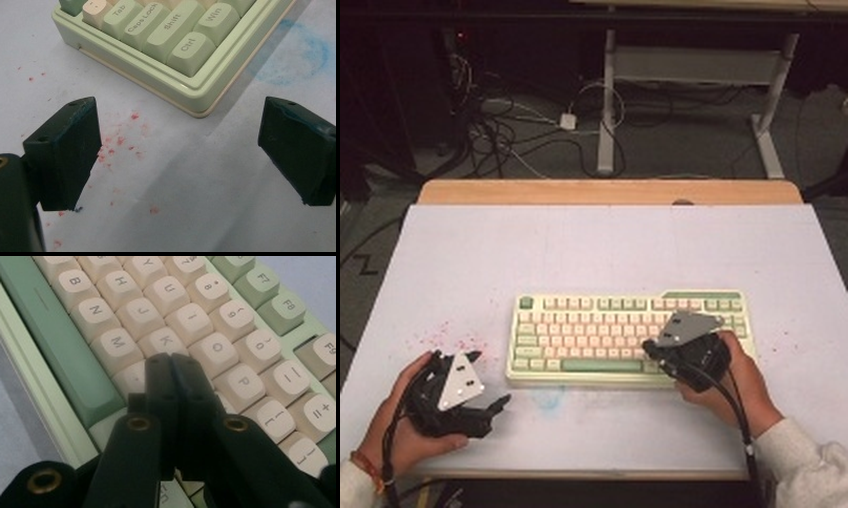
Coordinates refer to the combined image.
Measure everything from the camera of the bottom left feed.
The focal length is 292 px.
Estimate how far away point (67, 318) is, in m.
0.13
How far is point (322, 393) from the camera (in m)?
0.13
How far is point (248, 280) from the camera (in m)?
0.15
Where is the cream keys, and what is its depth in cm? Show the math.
Position in the image: (150, 310)
Edges: (129, 301), (149, 331)
Size in pixels = sqrt((149 - 129)**2 + (331 - 301)**2) = 36 px
True size ~ 1.7 cm
Distance from the camera = focal length * true size / size in pixels = 292 * 1.7 / 36 = 13.8 cm
